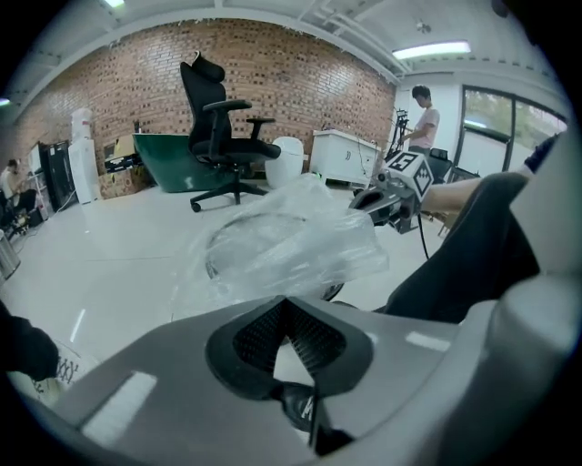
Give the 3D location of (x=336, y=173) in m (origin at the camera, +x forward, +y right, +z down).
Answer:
(1.813, 0.692, -0.834)

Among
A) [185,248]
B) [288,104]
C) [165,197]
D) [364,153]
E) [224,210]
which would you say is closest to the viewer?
[185,248]

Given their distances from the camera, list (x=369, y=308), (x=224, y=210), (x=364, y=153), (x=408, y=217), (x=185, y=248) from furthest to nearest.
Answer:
(x=364, y=153) → (x=224, y=210) → (x=185, y=248) → (x=369, y=308) → (x=408, y=217)

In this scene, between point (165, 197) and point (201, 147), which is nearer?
point (201, 147)

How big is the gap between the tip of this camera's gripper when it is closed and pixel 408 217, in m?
0.259

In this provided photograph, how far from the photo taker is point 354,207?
261mm

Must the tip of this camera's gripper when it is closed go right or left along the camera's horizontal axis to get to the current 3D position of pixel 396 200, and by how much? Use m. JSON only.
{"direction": "right", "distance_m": 0.192}

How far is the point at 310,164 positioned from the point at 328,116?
85.1 centimetres

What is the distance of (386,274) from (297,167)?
1.326 metres

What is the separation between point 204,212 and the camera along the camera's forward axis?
0.863m

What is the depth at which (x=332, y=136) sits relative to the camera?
150.2cm

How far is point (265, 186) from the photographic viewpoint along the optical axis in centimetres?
160.4

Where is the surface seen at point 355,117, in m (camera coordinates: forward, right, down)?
(1.853, 1.185, -1.999)

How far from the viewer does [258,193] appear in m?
1.011

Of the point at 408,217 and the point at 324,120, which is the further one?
the point at 324,120

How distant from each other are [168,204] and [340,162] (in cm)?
205.6

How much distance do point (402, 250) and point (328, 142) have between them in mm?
1552

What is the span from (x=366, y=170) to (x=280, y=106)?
1.619 meters

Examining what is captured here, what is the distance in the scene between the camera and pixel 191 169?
1.081 meters

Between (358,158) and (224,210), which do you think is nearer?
(224,210)

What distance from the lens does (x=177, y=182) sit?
1.106 meters

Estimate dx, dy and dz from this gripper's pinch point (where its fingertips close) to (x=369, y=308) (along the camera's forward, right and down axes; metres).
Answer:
(0.298, 0.284, 0.221)

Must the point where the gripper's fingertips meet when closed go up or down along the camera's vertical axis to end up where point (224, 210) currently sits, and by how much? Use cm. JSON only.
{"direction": "up", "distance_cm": 20.3}

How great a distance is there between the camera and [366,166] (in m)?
1.893

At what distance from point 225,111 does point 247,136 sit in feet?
4.416

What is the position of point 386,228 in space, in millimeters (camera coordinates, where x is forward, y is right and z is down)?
(1006, 834, -24)

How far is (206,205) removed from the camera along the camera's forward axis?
96.0cm
